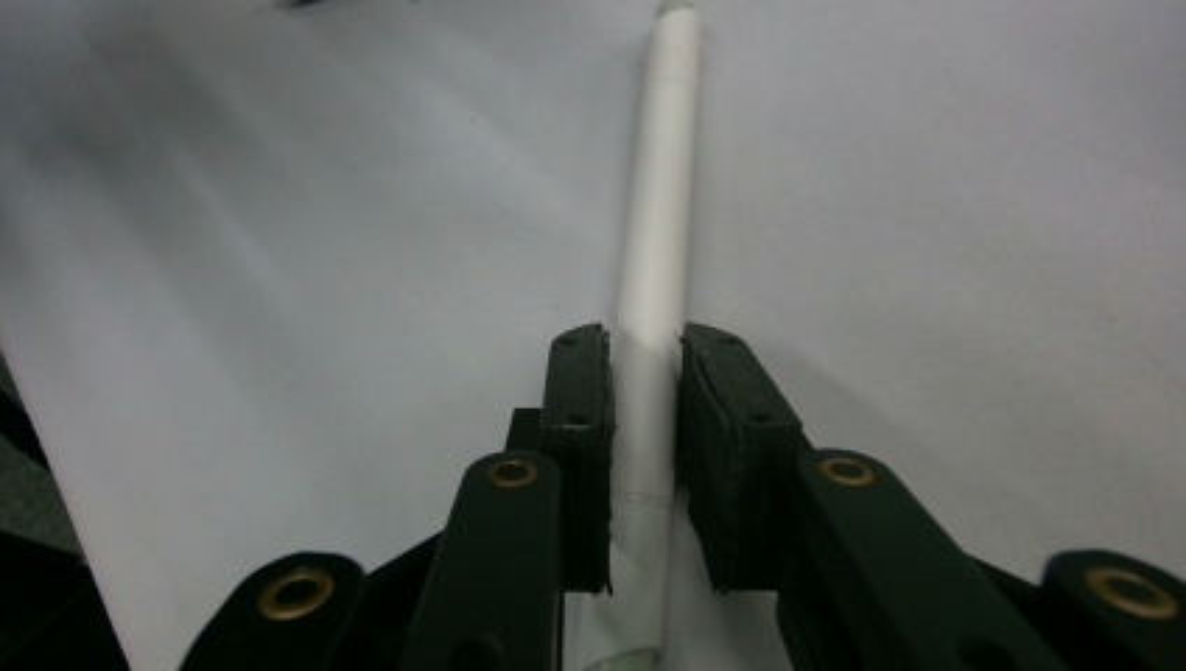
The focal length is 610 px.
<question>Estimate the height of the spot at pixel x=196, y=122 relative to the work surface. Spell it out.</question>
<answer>zero centimetres</answer>
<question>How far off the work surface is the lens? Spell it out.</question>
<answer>eleven centimetres</answer>
